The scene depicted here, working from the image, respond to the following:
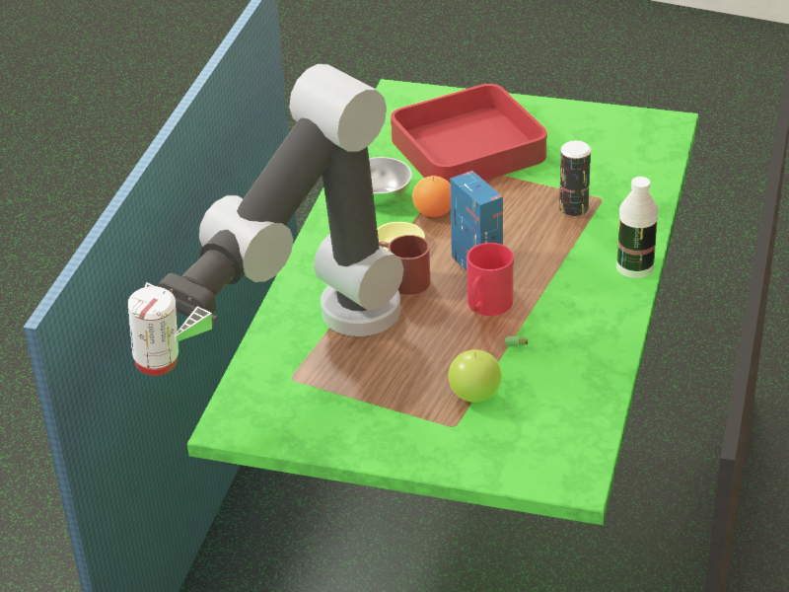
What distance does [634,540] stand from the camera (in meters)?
3.34

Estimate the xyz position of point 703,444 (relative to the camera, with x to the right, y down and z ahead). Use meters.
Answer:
(0.661, 0.318, 3.552)

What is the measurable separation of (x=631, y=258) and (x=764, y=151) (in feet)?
5.70

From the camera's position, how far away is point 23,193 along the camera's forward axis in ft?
14.43

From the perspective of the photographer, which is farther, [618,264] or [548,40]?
[548,40]

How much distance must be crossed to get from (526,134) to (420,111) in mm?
210

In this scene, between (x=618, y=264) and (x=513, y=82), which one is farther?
(x=513, y=82)

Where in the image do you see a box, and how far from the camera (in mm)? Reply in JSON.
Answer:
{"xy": [473, 215], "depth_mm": 2783}

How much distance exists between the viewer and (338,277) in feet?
8.89

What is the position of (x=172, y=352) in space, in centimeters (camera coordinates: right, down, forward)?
(-33.0, 8.4, 246.6)

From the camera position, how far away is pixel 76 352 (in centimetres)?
264.2

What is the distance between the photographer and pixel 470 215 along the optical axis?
9.161ft

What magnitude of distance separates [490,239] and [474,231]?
30 millimetres

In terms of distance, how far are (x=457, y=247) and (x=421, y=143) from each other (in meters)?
0.39

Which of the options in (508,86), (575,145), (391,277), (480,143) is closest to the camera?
(391,277)

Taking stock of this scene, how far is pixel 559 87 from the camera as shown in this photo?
4.73 m

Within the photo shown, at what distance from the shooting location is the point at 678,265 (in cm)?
404.9

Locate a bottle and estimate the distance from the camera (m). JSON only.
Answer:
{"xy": [637, 231], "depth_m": 2.791}

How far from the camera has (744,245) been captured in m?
4.11
